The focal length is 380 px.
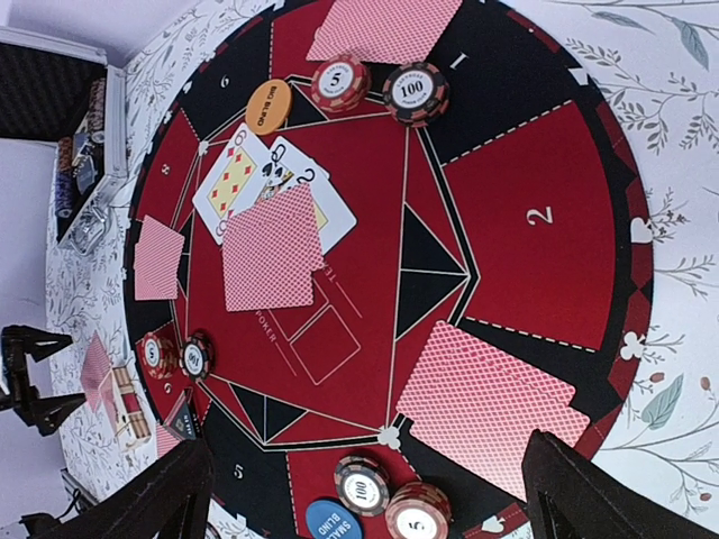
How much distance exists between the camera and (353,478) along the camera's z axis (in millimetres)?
223

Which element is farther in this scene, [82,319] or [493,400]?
[82,319]

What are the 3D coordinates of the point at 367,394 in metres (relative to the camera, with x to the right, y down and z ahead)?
(0.004, 0.080, 0.233)

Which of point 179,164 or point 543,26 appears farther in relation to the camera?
point 179,164

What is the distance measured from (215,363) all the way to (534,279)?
0.25 meters

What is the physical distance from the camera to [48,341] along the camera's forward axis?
0.40 metres

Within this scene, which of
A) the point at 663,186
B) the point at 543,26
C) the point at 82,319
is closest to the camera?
the point at 663,186

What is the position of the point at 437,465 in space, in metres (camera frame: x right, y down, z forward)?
(0.046, 0.119, 0.208)

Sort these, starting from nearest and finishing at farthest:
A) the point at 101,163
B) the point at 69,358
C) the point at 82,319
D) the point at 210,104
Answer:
the point at 210,104 → the point at 101,163 → the point at 82,319 → the point at 69,358

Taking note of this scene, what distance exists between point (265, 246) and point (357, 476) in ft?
0.57

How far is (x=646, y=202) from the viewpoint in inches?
6.30

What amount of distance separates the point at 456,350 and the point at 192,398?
24.8cm

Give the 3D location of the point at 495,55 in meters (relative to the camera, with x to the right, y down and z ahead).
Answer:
(0.082, -0.130, 0.201)

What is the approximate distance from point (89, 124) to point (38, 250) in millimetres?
418

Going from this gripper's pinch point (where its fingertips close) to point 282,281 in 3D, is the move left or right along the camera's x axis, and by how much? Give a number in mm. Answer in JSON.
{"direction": "left", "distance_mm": 58}

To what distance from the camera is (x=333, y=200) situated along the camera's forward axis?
0.25m

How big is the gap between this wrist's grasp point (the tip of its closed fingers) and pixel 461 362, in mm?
124

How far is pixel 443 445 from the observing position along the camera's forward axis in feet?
0.68

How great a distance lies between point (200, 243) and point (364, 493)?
0.24 metres

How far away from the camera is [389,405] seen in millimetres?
225

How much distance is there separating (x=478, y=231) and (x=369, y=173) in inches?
3.13

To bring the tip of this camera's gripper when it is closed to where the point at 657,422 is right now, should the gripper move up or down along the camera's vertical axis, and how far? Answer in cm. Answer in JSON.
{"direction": "down", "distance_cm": 3.0}

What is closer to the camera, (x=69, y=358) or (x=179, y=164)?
(x=179, y=164)

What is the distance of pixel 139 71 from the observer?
423mm

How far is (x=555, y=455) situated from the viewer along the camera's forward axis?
80 millimetres

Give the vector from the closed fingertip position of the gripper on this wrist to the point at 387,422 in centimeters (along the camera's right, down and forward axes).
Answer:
(1.4, 4.4, 13.2)

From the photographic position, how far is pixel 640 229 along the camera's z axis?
0.16 meters
